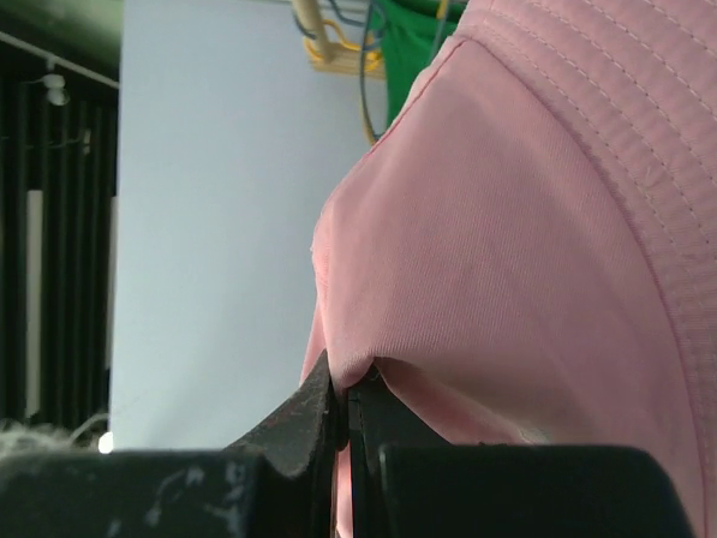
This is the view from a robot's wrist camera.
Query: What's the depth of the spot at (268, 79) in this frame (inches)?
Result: 31.7 inches
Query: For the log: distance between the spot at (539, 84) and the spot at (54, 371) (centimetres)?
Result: 276.0 centimetres
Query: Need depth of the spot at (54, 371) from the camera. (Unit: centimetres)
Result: 233.4 centimetres
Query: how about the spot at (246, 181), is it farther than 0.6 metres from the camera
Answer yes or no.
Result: Yes
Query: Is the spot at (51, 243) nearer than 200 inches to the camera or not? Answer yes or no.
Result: Yes
